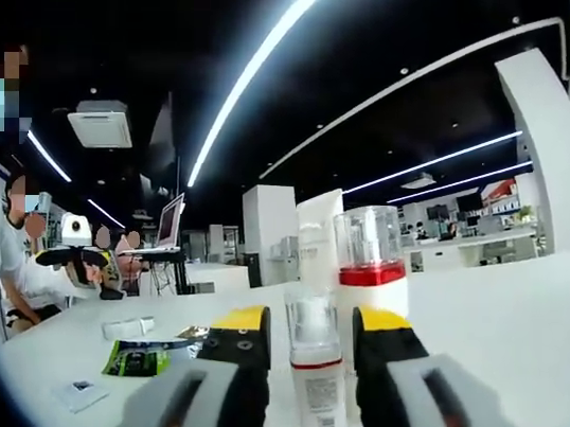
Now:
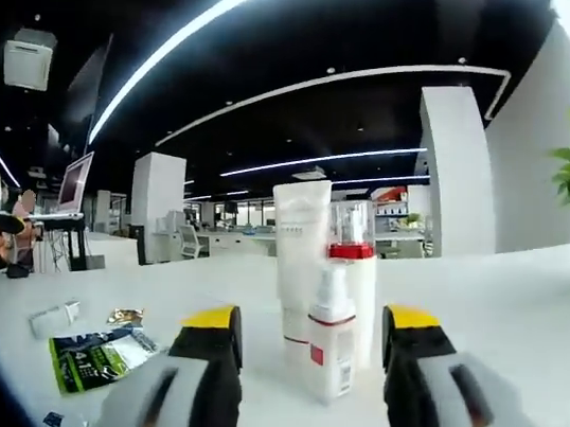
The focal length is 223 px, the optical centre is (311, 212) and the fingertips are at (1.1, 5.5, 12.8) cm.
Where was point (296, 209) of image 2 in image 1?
[311, 228]
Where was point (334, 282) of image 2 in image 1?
[309, 317]
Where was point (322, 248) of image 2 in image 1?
[334, 269]
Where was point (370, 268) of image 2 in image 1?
[398, 288]
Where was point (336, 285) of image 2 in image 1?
[312, 320]
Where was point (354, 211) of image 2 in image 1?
[363, 220]
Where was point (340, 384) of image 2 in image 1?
out of view
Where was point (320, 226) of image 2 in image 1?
[331, 244]
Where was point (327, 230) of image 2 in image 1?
[338, 248]
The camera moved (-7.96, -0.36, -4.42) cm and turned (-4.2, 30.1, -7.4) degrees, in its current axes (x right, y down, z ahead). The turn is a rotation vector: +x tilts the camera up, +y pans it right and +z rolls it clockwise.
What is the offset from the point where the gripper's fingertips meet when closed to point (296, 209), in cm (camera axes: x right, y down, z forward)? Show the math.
Match in image 1: (311, 228)
Lens distortion: small
With the camera's turn undone = (311, 228) rotated by (4.2, -30.1, 7.4) degrees = (181, 204)
Parallax in x = 181 - 296 = -115 px
Pixels from centre = 181 - 311 = -130 px
Depth = (focal length × move right - pixels from centre × move ahead) / parallax = (223 × (-7.96) - (-130) × (-4.42)) / (-115) = (-1775.08 - 574.6) / (-115) = -2349.68 / (-115) = 20.4 cm
Right of the camera = (x - centre x) × depth / focal length = (296 - 311) × 20.4 / 223 = -1.4 cm
Down from the camera = (y - centre y) × depth / focal length = (209 - 212) × 20.4 / 223 = -0.3 cm
Offset = (right, down, depth) - fingertips = (-1.4, -0.3, 20.4) - (1.1, 5.5, 12.8) = (-2.5, -5.8, 7.6) cm
Between the fingers? no
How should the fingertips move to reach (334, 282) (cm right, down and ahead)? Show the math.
Match in image 1: (309, 317)
Lens distortion: small
With the camera's turn undone = (309, 317) rotated by (4.2, -30.1, 7.4) degrees = (166, 304)
Parallax in x = 166 - 334 = -168 px
Pixels from centre = 166 - 311 = -145 px
Depth = (focal length × move right - pixels from centre × move ahead) / parallax = (223 × (-7.96) - (-145) × (-4.42)) / (-168) = (-1775.08 - 640.9) / (-168) = -2415.98 / (-168) = 14.4 cm
Right of the camera ≈ 1.6 cm
Down from the camera ≈ 4.7 cm
Offset = (right, down, depth) - fingertips = (1.6, 4.7, 14.4) - (1.1, 5.5, 12.8) = (0.5, -0.8, 1.6) cm
Between the fingers? no
